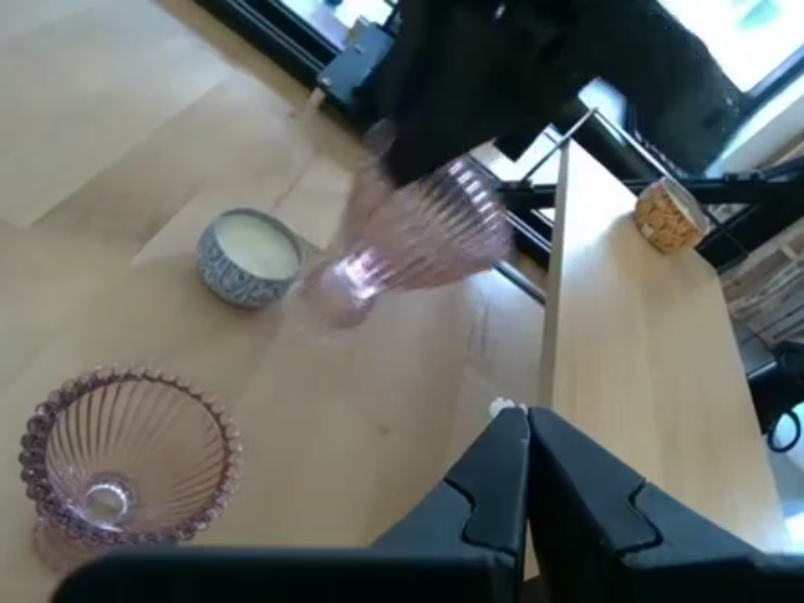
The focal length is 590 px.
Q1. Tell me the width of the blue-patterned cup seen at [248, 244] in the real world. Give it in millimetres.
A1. From the image, the width of the blue-patterned cup seen at [248, 244] is estimated at 57 mm.

